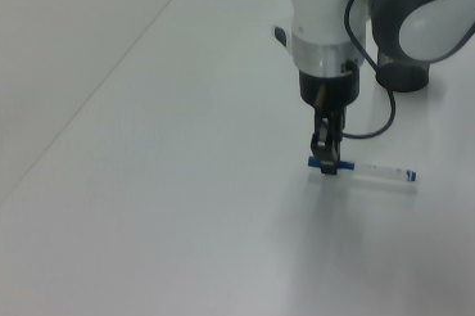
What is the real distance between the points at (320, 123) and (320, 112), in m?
0.018
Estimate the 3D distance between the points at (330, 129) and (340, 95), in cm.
4.9
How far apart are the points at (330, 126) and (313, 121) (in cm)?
3.6
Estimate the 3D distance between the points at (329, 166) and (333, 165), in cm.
0.5
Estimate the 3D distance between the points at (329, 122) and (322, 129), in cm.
1.2
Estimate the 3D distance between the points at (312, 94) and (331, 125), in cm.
4.8
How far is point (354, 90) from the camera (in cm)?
95.3
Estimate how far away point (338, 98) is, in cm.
94.4
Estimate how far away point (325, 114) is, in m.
0.960
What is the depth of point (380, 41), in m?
0.812
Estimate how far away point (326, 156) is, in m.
0.979
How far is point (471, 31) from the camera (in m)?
0.793
